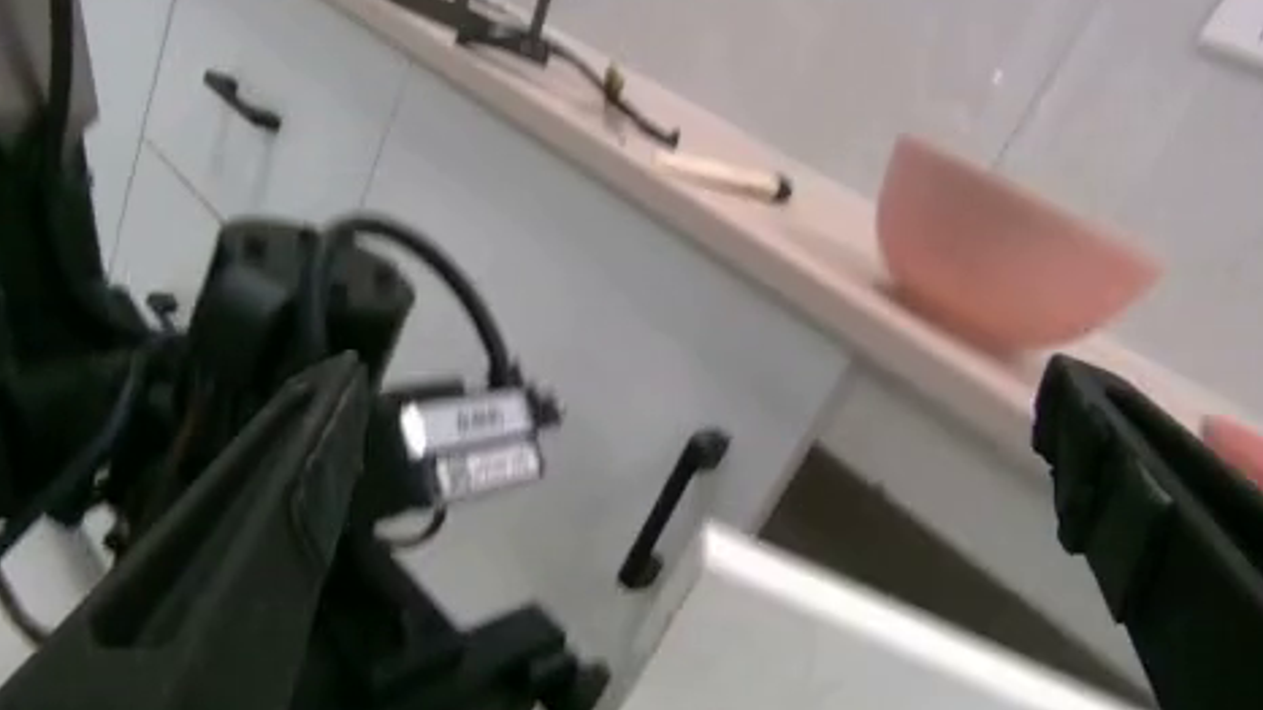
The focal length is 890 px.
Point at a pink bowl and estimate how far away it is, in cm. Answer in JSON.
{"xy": [1009, 272], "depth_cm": 39.5}
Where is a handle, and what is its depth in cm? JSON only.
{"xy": [708, 445], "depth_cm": 44.6}
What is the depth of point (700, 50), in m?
1.19
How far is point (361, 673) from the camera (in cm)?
22.2
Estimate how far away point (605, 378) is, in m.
0.50
